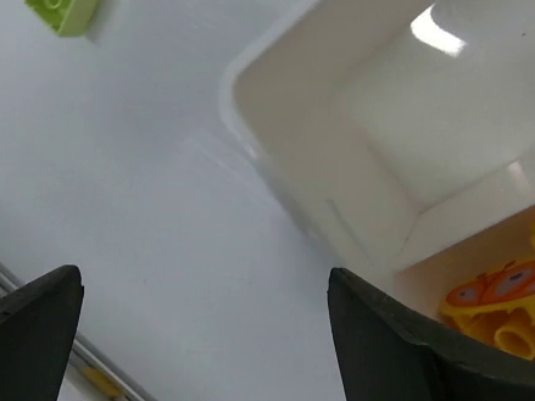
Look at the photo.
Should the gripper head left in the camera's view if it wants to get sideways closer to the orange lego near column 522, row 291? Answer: no
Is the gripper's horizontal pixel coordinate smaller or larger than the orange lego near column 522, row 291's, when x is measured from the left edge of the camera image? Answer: smaller
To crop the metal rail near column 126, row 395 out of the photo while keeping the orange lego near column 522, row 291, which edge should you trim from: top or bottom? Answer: bottom
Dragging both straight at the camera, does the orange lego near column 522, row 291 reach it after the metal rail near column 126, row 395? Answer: no
